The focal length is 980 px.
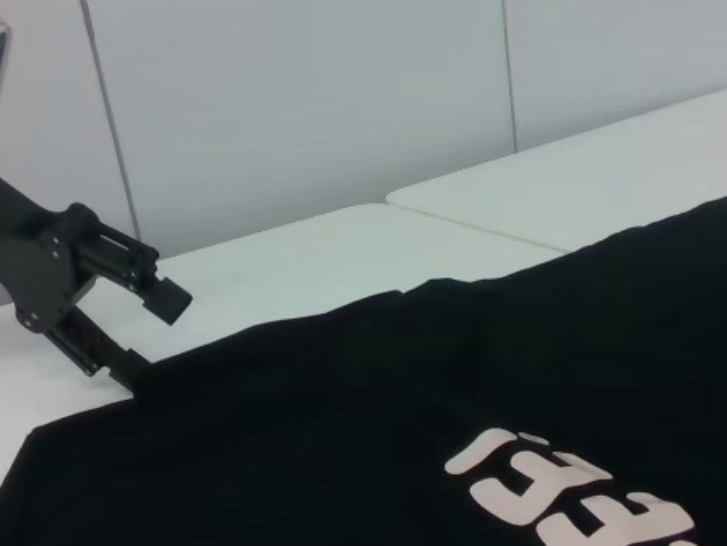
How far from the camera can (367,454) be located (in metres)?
0.436

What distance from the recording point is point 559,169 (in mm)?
879

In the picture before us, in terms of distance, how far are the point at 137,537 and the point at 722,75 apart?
89.5 centimetres

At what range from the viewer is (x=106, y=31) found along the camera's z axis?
0.777 metres

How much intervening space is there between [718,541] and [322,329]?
10.65 inches

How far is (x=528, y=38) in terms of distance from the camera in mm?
955

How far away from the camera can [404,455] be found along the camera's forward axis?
0.431 metres

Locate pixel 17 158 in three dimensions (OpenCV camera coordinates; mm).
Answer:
(-272, -90, 773)

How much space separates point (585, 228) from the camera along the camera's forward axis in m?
0.713

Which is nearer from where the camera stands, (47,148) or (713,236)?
(713,236)

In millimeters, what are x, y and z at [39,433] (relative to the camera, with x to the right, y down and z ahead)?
(-163, 81, 498)

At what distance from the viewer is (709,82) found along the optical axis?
107.5cm

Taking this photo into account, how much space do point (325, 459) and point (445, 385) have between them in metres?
0.079

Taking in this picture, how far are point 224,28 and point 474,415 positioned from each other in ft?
1.587

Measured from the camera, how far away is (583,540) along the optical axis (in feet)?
1.168

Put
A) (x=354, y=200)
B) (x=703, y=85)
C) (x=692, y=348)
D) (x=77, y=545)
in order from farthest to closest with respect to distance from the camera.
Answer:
(x=703, y=85)
(x=354, y=200)
(x=692, y=348)
(x=77, y=545)

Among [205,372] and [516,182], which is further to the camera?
[516,182]

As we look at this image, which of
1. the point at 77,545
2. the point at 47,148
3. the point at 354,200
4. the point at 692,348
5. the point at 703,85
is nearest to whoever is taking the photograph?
the point at 77,545

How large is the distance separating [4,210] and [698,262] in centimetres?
40.6

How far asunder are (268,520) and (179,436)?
0.090 m

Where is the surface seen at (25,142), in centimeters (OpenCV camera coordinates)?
(-26.5, -10.3, 77.2)

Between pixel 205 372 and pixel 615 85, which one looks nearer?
pixel 205 372

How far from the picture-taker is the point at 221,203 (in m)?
0.860
